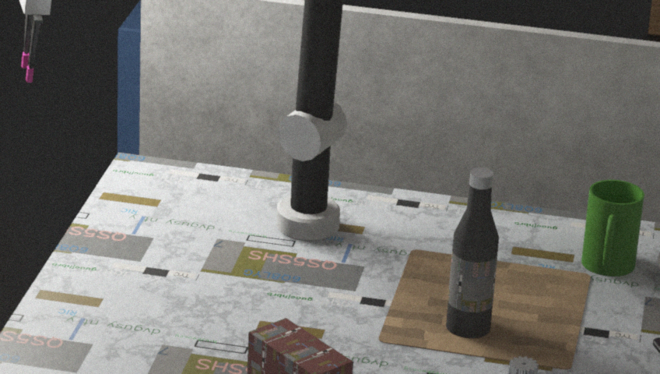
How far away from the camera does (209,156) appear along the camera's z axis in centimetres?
351.5

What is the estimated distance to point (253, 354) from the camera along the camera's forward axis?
275.7cm

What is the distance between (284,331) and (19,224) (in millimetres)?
1819

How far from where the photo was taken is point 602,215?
3.040 meters

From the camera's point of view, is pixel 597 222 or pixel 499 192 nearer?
pixel 597 222

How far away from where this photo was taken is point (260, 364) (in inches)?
108.31

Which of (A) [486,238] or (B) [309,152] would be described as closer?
(A) [486,238]

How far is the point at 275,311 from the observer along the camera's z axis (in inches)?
115.87

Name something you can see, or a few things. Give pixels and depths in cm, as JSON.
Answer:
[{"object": "mug", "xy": [612, 227], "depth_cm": 301.3}]

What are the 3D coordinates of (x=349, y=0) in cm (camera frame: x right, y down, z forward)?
(5.2, -48.5, 567.4)

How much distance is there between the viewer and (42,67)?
5.194 m

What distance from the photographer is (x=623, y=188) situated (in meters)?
3.094

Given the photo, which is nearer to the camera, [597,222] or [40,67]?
[597,222]

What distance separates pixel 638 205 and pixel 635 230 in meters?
0.039

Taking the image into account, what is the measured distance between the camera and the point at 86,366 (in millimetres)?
2793

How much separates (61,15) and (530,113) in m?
2.352

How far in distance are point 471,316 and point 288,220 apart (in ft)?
1.185

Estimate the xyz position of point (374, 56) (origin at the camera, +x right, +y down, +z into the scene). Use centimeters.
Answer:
(6.9, -20.2, 338.4)
